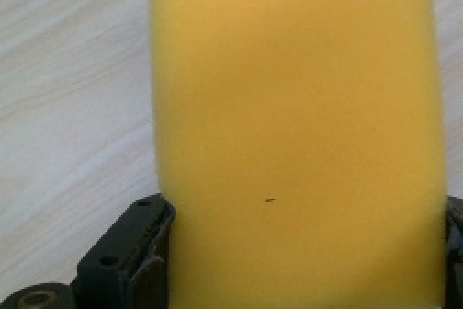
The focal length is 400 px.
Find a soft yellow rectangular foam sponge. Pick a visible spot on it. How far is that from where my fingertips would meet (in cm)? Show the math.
Where the fingertips would meet: pixel (302, 227), depth ≈ 11.4 cm
Soft yellow rectangular foam sponge: pixel (298, 103), depth ≈ 9.2 cm
Forward = object depth − fingertip depth = 9.2 − 11.4 = -2.2 cm
Right of the fingertips ≈ -0.3 cm
Down from the fingertips ≈ -3.0 cm
Straight-line distance = √(forward² + right² + down²) = √((-2.2)² + (-0.3)² + (-3.0)²) = 3.7 cm
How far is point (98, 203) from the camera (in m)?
0.159
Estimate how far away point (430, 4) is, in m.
0.096
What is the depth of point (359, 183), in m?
0.092
